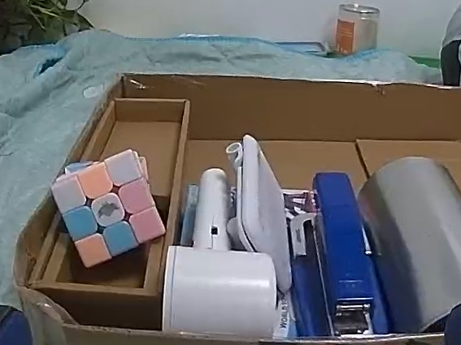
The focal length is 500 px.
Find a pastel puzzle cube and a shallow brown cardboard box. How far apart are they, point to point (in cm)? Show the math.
Pastel puzzle cube: at (106, 206), depth ≈ 32.6 cm
Shallow brown cardboard box: at (309, 126), depth ≈ 60.1 cm
Gap across the image ≈ 19.0 cm
Depth gap = 60.1 − 32.6 = 27.5 cm
Straight-line distance = √(gap across the image² + depth gap²) = √(19.0² + 27.5²) = 33.4 cm
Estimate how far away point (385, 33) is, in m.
1.070
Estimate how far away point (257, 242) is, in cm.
31.4
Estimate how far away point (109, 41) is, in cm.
93.6
